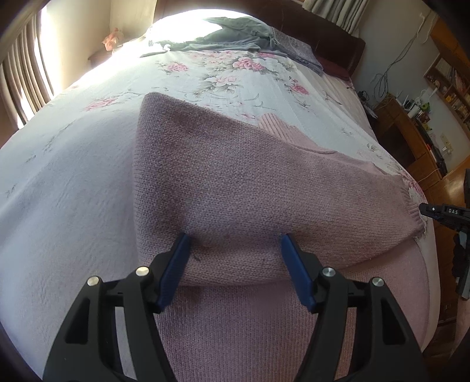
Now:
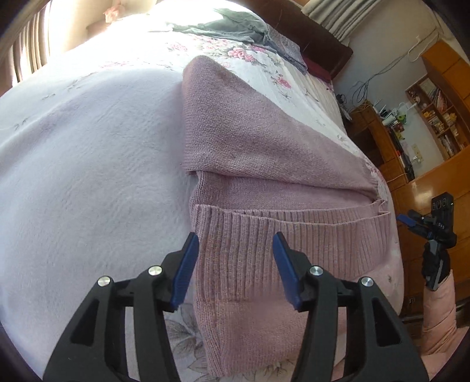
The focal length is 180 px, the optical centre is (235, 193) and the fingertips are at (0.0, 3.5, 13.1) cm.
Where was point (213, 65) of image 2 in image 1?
[166, 105]
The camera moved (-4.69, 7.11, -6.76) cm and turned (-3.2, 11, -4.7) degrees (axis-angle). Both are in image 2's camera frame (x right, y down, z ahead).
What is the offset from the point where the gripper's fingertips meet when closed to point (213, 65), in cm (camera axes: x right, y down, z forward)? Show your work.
In image 1: (166, 105)
Lens distortion: large, but it has little effect on this depth
Without the rotation = (166, 105) rotated by (3.2, -11, 4.7) degrees = (129, 75)
Parallax in x = 129 - 213 = -84 px
Pixels from centre = 129 - 235 = -106 px
Depth = (focal length * move right - pixels from centre * move ahead) / parallax = (180 * (-4.69) - (-106) * (-6.76)) / (-84) = (-844.2 - 716.56) / (-84) = -1560.76 / (-84) = 18.6 cm
Right of the camera ≈ -2.8 cm
Down from the camera ≈ -16.2 cm
From the fingertips = (right, down, depth) - fingertips = (-2.8, -16.2, 18.6) - (0.0, 3.5, 13.1) = (-2.8, -19.7, 5.5) cm
Is that point where the fingertips would close? no
